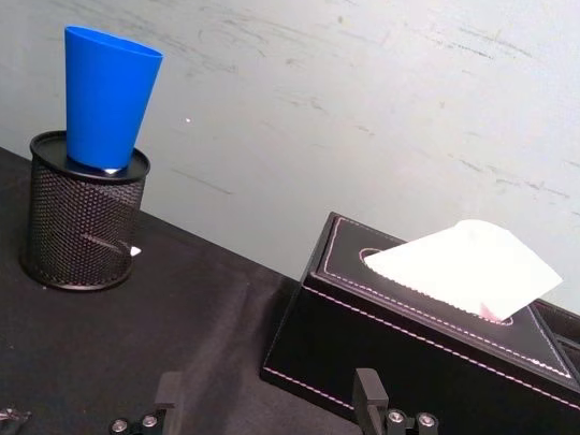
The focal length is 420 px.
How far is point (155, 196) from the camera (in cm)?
77.0
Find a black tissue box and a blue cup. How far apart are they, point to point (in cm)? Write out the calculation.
Black tissue box: pixel (499, 383), depth ≈ 24.7 cm
Blue cup: pixel (113, 70), depth ≈ 25.8 cm
Offset in the image plane ≈ 29.8 cm
Depth offset = 25.8 − 24.7 = 1.1 cm
Total distance = √(offset in the image plane² + depth offset²) = √(29.8² + 1.1²) = 29.8 cm
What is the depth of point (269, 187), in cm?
68.9
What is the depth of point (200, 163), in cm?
71.5
